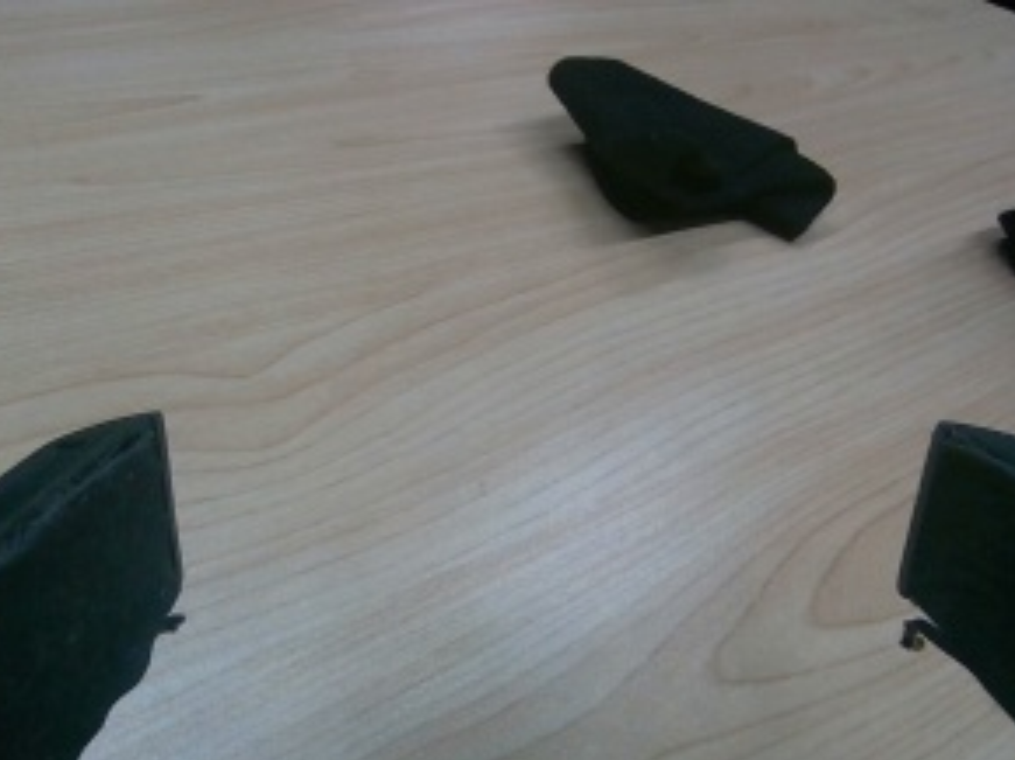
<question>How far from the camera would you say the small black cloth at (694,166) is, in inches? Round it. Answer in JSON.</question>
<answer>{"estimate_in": 9}</answer>
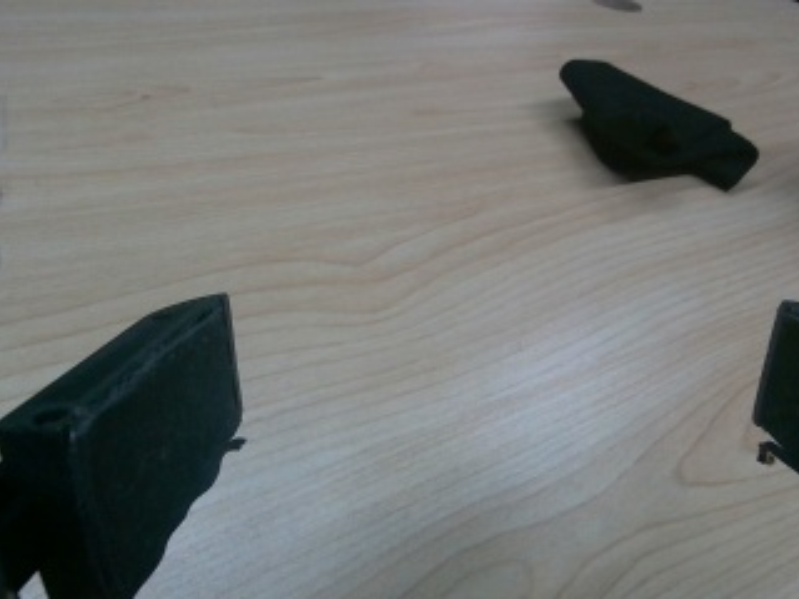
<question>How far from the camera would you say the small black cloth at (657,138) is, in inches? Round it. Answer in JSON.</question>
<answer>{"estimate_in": 10}</answer>
